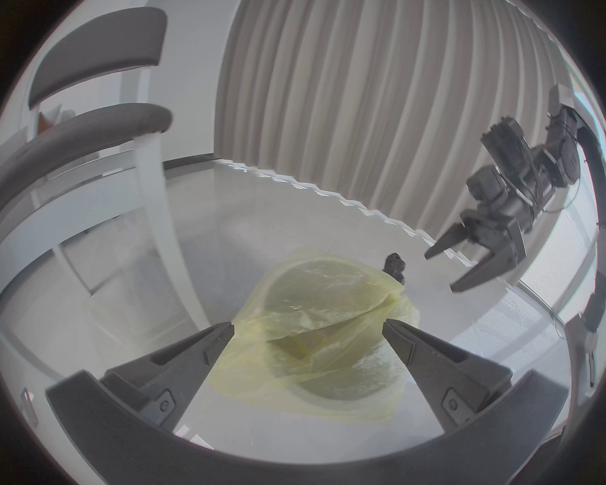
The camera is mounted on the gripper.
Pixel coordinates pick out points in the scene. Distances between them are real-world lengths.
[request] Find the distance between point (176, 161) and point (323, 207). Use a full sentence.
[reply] The distance from point (176, 161) to point (323, 207) is 162.3 cm.
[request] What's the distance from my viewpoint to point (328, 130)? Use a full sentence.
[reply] From the lens, point (328, 130) is about 109.1 cm away.
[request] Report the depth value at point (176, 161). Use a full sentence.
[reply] Point (176, 161) lies at roughly 134.3 cm from the camera.
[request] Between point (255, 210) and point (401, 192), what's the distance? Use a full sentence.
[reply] Between point (255, 210) and point (401, 192), the distance is 98.4 cm.
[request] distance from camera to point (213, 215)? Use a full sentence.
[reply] Point (213, 215) is at a depth of 76.8 cm.
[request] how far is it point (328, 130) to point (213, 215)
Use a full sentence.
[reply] Measured in 3D, the distance from point (328, 130) to point (213, 215) is 101.6 cm.
